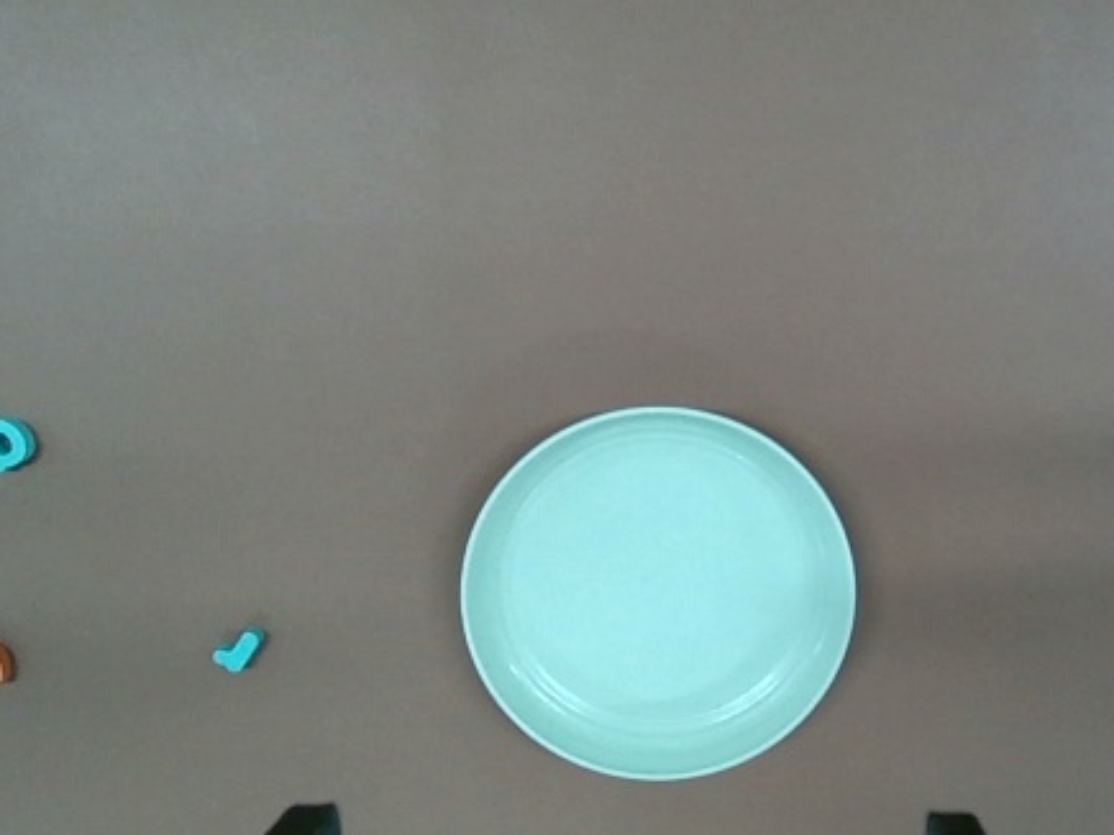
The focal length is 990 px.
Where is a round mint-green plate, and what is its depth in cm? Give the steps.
Location: (659, 569)
Endpoints: (462, 594), (854, 594)
Apparent span = 854 − 462 = 392 px
Actual span ≈ 19.7 cm
Depth = focal length × actual span ÷ apparent span = 990 × 19.7 ÷ 392 = 49.8 cm
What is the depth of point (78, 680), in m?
0.52
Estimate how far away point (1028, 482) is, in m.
0.51
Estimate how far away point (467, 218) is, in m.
0.48
